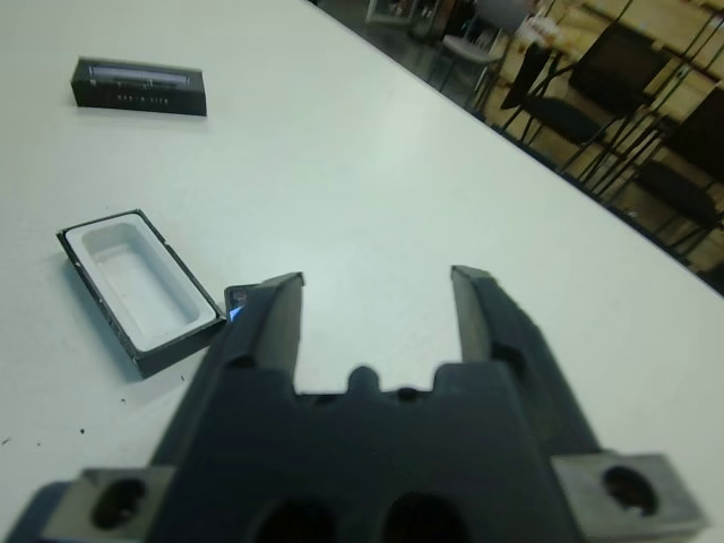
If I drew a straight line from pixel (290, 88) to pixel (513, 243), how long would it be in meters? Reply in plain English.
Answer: The segment joining pixel (290, 88) and pixel (513, 243) has a length of 0.348 m.
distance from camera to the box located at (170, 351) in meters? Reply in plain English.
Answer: The box located at (170, 351) sits 0.181 m from the camera.
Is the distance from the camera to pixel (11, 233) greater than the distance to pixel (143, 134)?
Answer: no
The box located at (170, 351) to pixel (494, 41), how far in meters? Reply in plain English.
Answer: The box located at (170, 351) and pixel (494, 41) are 3.013 m apart.
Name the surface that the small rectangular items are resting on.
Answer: A white tabletop
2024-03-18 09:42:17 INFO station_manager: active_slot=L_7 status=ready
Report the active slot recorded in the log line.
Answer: The active slot is L_7.
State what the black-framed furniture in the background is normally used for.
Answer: Sitting on
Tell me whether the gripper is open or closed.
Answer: The gripper is open.
